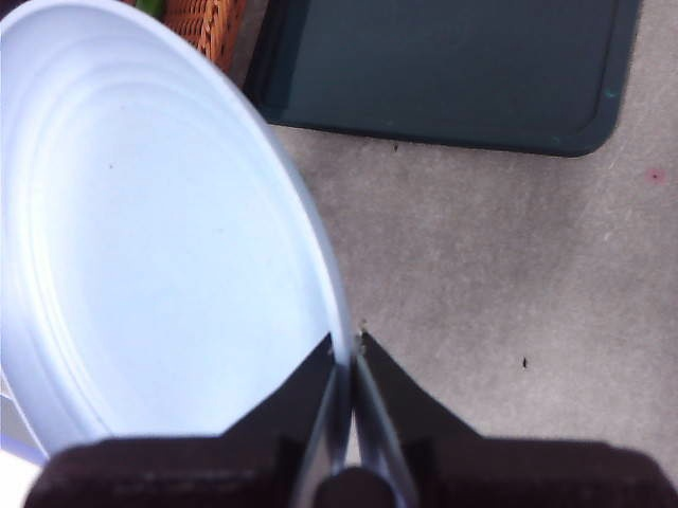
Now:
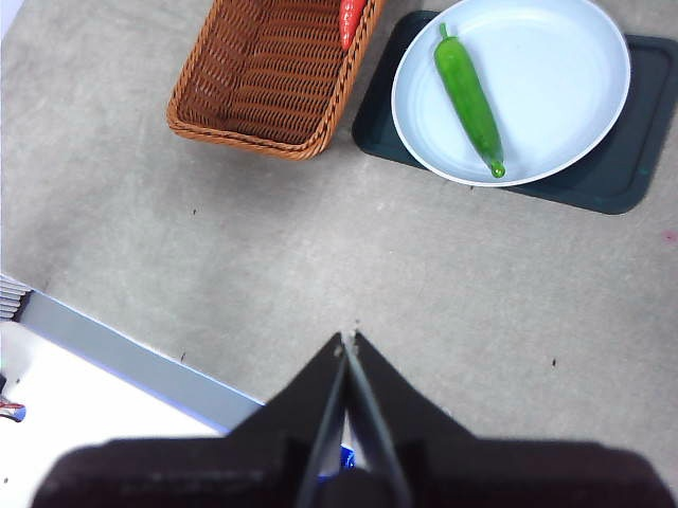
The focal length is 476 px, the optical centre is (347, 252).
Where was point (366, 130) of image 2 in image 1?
[260, 96]
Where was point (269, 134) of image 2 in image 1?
hidden
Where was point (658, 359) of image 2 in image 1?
[661, 342]
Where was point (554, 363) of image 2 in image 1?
[525, 364]
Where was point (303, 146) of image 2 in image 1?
hidden
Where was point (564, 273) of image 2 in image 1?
[523, 242]
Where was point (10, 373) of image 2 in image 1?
out of view
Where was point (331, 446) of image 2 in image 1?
on the gripper
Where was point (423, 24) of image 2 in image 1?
out of view
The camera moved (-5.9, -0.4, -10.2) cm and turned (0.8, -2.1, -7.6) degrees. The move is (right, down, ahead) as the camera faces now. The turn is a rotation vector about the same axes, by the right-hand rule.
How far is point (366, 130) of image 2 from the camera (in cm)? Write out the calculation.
Match in image 1: (260, 96)
Lens distortion: small
With the camera's turn undone = (260, 96) rotated by (-0.8, 2.1, 7.6) degrees = (299, 95)
Disparity in x = 299 - 366 = -67 px
Pixels from centre = 299 - 347 = -48 px
Depth = (focal length · move right - pixels from centre · move ahead) / disparity = (476 · (-5.9) - (-48) · (-10.2)) / (-67) = (-2808.4 - 489.6) / (-67) = -3298 / (-67) = 49.2 cm
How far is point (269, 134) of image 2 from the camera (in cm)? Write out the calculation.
Match in image 1: hidden, so can't triangulate
Estimated depth ≈ 51.4 cm
